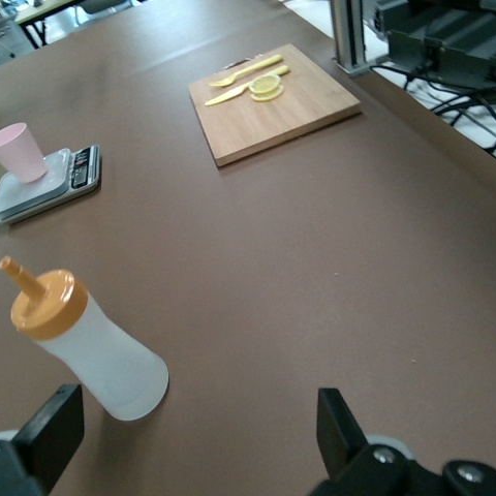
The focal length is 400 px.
State the distance between the gripper fingertips and the bottle at pixel (87, 346). Give it in centimeters. Answer 'NOT_FOUND' if you can't see it.
Answer: 18.0
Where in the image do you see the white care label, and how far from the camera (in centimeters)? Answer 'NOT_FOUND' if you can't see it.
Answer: NOT_FOUND
